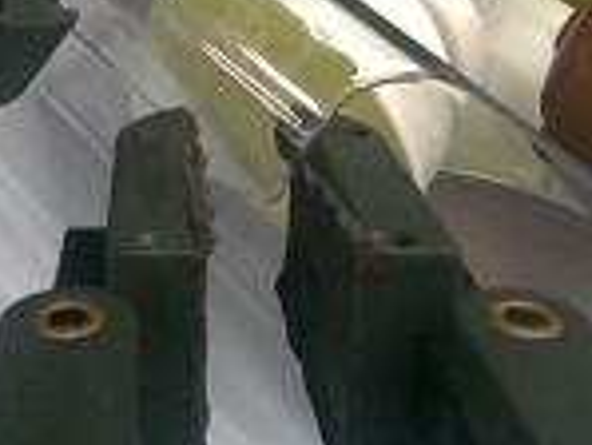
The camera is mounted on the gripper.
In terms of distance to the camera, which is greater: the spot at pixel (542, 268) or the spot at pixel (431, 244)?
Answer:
The spot at pixel (542, 268).
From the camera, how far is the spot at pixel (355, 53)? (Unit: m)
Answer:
~0.096 meters.
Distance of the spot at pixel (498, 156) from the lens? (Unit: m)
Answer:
~0.097 meters.
